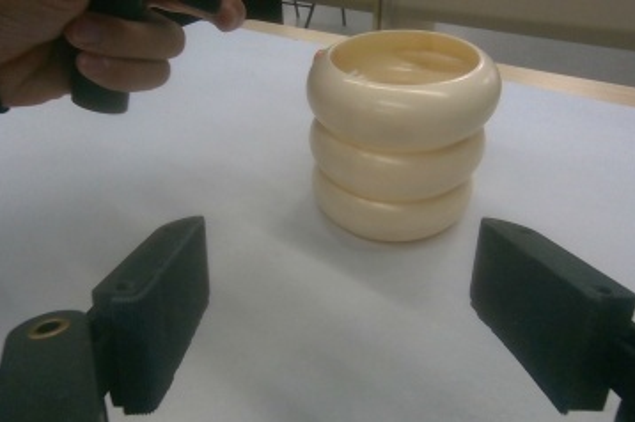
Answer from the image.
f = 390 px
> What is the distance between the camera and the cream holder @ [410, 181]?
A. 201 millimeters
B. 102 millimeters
A.
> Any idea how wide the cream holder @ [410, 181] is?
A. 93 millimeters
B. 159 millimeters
A.
